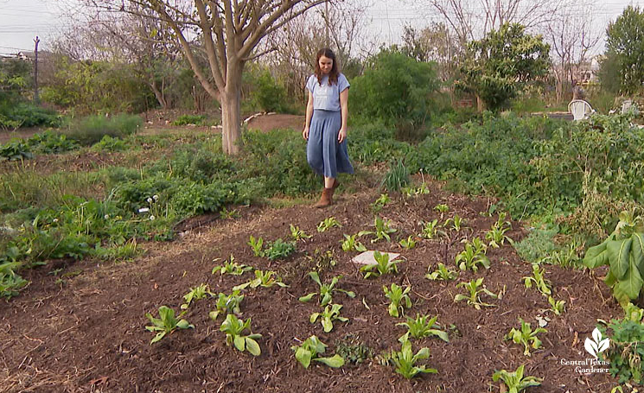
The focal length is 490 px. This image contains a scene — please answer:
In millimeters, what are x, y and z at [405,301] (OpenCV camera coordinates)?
(493, 619, 2884)

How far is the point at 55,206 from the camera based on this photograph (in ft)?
15.7

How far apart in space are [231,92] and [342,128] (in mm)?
3454

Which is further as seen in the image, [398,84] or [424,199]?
[398,84]

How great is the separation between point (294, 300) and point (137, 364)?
943 mm

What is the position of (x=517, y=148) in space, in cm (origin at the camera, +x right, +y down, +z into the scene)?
(247, -60, 617)

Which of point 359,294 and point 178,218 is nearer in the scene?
point 359,294

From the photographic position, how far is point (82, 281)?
359 centimetres

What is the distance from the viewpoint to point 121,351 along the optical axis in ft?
8.20

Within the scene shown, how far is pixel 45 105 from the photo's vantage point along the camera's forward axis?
711 inches

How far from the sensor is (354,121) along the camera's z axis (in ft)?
33.4

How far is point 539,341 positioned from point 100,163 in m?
7.12

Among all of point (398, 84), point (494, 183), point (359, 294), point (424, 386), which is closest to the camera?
point (424, 386)

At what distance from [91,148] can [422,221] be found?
273 inches

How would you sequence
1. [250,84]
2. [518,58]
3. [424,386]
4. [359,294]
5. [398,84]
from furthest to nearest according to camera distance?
[250,84] → [518,58] → [398,84] → [359,294] → [424,386]

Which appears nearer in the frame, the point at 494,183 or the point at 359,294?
the point at 359,294

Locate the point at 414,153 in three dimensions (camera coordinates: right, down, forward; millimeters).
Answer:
(1249, -583, 6605)

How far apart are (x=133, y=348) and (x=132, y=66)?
1621 cm

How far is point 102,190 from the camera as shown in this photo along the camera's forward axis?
5715mm

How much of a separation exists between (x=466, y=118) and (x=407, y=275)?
1024cm

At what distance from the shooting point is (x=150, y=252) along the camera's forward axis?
420cm

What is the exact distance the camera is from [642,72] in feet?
62.0

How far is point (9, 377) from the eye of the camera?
242 cm
